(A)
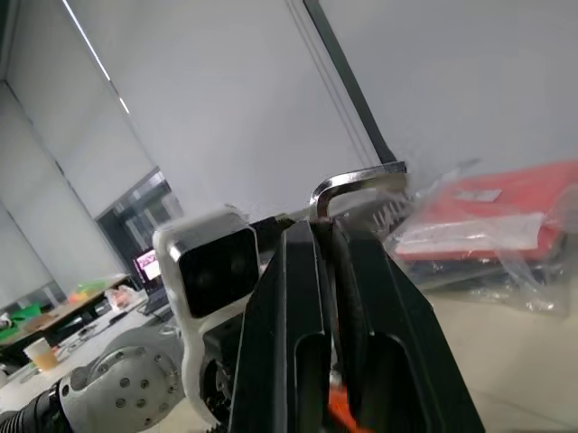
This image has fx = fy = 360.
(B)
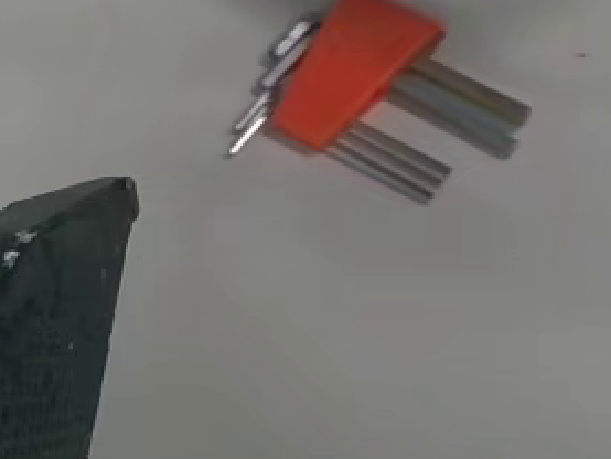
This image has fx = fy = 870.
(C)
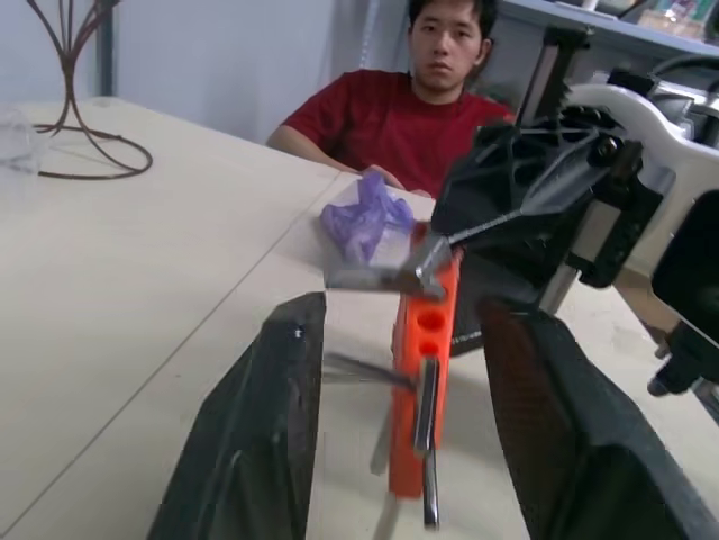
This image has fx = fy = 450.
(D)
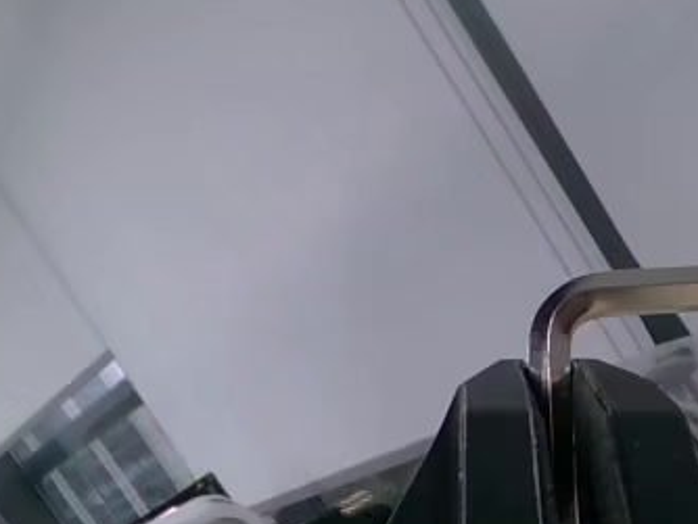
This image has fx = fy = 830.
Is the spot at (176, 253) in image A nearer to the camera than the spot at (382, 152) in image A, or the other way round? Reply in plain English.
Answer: Of the spot at (382, 152) in image A and the spot at (176, 253) in image A, the one in front from the camera's view is the spot at (176, 253) in image A.
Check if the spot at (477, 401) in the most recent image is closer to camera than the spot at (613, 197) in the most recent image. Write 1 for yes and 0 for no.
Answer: 1
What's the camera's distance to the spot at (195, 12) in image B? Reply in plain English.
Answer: From where the picture was taken, the spot at (195, 12) in image B is about 24.2 centimetres away.
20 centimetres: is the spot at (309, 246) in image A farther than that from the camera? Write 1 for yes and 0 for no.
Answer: 0
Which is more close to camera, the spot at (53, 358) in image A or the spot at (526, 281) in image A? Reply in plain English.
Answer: Between the spot at (53, 358) in image A and the spot at (526, 281) in image A, the one more in the foreground is the spot at (526, 281) in image A.
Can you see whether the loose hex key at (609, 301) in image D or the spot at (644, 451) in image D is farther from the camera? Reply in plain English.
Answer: Comparing the loose hex key at (609, 301) in image D with the spot at (644, 451) in image D, the object at greater depth is the loose hex key at (609, 301) in image D.
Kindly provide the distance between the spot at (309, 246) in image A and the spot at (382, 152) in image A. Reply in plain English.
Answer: A straight line from the spot at (309, 246) in image A to the spot at (382, 152) in image A would be 104.5 centimetres long.
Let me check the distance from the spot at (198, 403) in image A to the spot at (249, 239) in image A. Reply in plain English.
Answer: distance from the spot at (198, 403) in image A to the spot at (249, 239) in image A is roughly 8.9 centimetres
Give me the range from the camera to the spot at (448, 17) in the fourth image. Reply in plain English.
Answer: In camera coordinates, the spot at (448, 17) in the fourth image has a depth of 108.8 centimetres.
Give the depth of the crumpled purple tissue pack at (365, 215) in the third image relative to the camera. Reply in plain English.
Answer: Looking through the camera, the crumpled purple tissue pack at (365, 215) in the third image is about 40.6 centimetres away.
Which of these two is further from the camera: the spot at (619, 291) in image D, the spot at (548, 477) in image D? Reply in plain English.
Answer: As for the spot at (619, 291) in image D and the spot at (548, 477) in image D, the farther away is the spot at (619, 291) in image D.
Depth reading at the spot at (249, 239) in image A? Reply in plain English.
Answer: The distance from the camera to the spot at (249, 239) in image A is 17.6 centimetres.
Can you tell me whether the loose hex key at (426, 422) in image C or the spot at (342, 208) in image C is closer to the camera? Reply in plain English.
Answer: In the depth comparison of the loose hex key at (426, 422) in image C and the spot at (342, 208) in image C, the closer one is the loose hex key at (426, 422) in image C.
